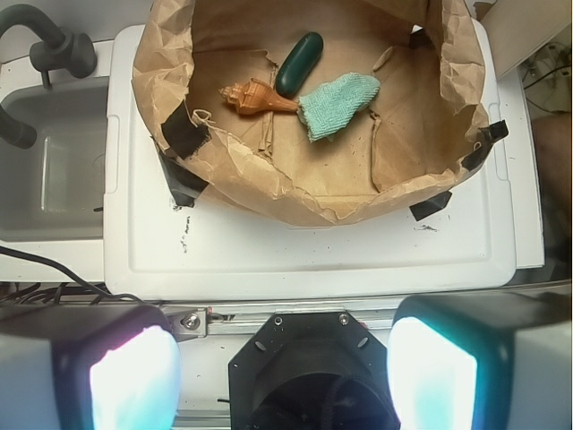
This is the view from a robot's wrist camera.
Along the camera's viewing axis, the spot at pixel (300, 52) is 281 millimetres out.
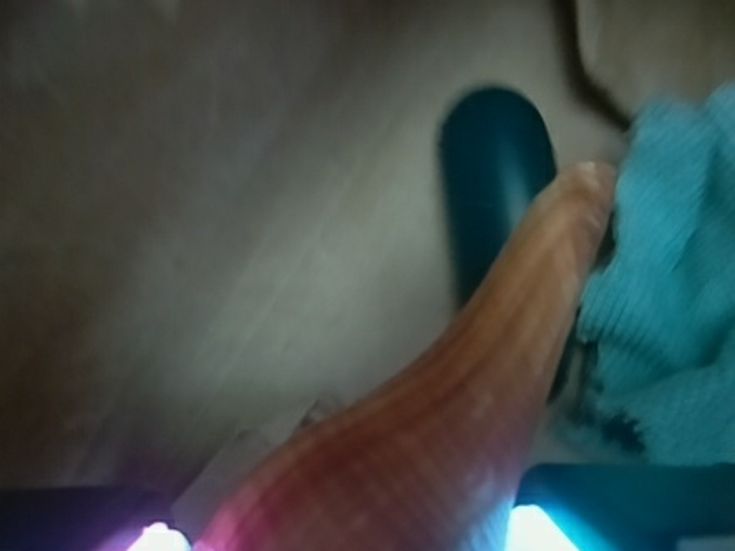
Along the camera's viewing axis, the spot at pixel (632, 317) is 101 millimetres out.
